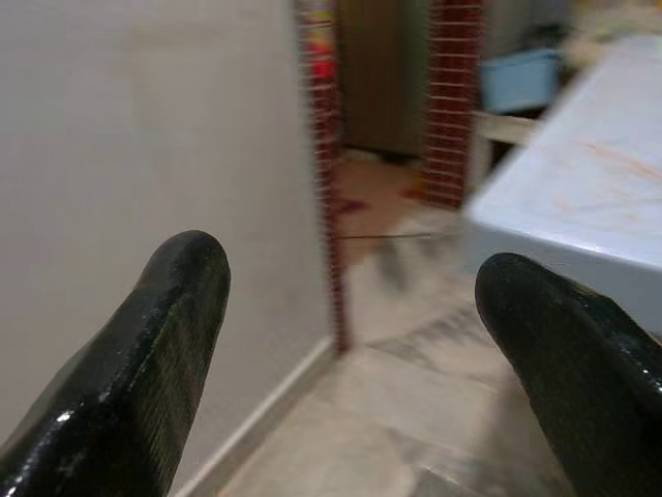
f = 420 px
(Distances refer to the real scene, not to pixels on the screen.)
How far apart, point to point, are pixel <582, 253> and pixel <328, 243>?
As the crow flies, pixel <582, 253> to pixel <328, 243> is 78.6cm.
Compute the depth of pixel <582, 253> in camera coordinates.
The z-distance from the camera to pixel <582, 253> is 23.8cm.
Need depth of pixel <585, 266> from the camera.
The camera depth at pixel <585, 266> is 23.9cm.
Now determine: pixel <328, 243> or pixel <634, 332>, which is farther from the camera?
Looking at pixel <328, 243> and pixel <634, 332>, the one further back is pixel <328, 243>.
